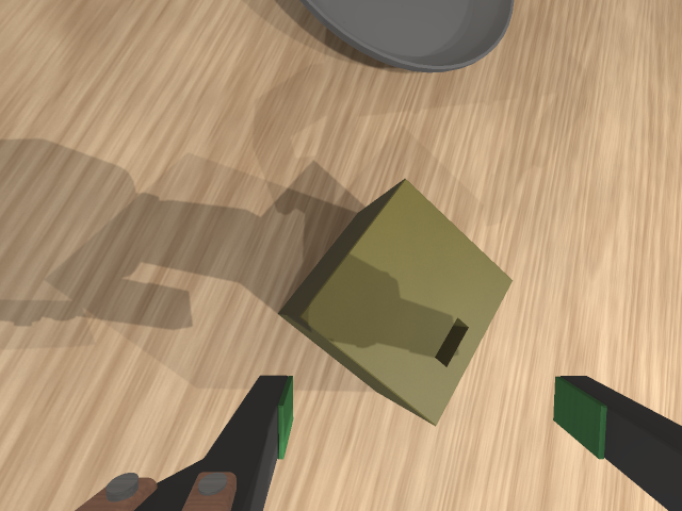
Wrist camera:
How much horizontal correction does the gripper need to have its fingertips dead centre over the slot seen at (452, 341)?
3 cm
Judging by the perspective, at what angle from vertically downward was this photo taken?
21°
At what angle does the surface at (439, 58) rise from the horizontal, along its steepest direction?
24°
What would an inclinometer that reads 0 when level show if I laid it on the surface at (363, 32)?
0°
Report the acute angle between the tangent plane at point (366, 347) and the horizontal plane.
0°
